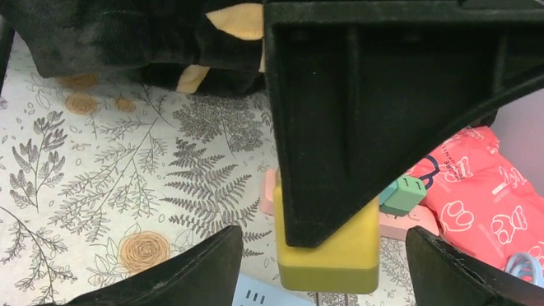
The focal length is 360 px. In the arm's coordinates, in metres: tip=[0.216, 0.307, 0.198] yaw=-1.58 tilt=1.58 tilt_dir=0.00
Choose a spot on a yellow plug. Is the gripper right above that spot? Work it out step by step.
Yellow plug: at (332, 268)
Going straight down, the gripper lands at: (323, 234)
Error right in the picture ≈ 0.003 m
Error up in the picture ≈ -0.016 m
Picture right, in the arm's axes = (cos(yaw), sin(yaw)) = (cos(-1.58), sin(-1.58)) = (-0.009, -1.000)
Picture up, in the arm's axes = (-sin(yaw), cos(yaw)) = (1.000, -0.009)
Move = error right · picture right + error up · picture up = 0.003 · (-0.009, -1.000) + (-0.016) · (1.000, -0.009) = (-0.016, -0.003) m
Target = tip + move = (0.216, 0.307) + (-0.016, -0.003) = (0.200, 0.304) m
Length of the move = √((-0.016)² + (-0.003)²) = 0.016 m
Lined up (within 0.02 m)? 0.016 < 0.02, so yes
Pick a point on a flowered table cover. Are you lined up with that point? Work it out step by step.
Flowered table cover: at (126, 166)
Going straight down, the gripper lands at: (323, 234)
Error right in the picture ≈ -0.121 m
Error up in the picture ≈ 0.154 m
Picture right, in the arm's axes = (cos(yaw), sin(yaw)) = (cos(-1.58), sin(-1.58)) = (-0.009, -1.000)
Picture up, in the arm's axes = (-sin(yaw), cos(yaw)) = (1.000, -0.009)
Move = error right · picture right + error up · picture up = -0.121 · (-0.009, -1.000) + 0.154 · (1.000, -0.009) = (0.155, 0.120) m
Target = tip + move = (0.216, 0.307) + (0.155, 0.120) = (0.371, 0.427) m
Length of the move = √(0.155² + 0.120²) = 0.196 m
Lined up (within 0.02 m)? 0.196 ≥ 0.02, so no
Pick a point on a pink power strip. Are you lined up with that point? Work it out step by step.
Pink power strip: at (395, 225)
Going straight down, the gripper lands at: (323, 234)
Error right in the picture ≈ 0.171 m
Error up in the picture ≈ 0.160 m
Picture right, in the arm's axes = (cos(yaw), sin(yaw)) = (cos(-1.58), sin(-1.58)) = (-0.009, -1.000)
Picture up, in the arm's axes = (-sin(yaw), cos(yaw)) = (1.000, -0.009)
Move = error right · picture right + error up · picture up = 0.171 · (-0.009, -1.000) + 0.160 · (1.000, -0.009) = (0.158, -0.172) m
Target = tip + move = (0.216, 0.307) + (0.158, -0.172) = (0.374, 0.135) m
Length of the move = √(0.158² + (-0.172)²) = 0.234 m
Lined up (within 0.02 m)? 0.234 ≥ 0.02, so no
